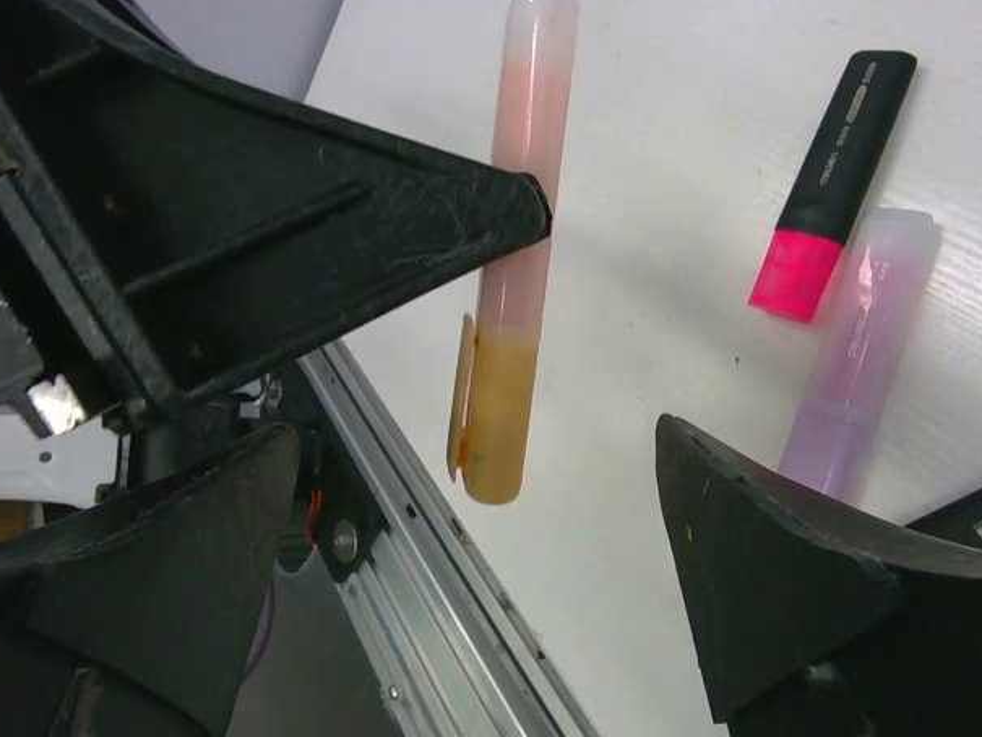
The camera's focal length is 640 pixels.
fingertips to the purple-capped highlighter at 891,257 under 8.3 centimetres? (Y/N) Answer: N
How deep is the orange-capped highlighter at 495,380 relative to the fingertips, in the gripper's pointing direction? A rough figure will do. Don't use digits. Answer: one centimetre
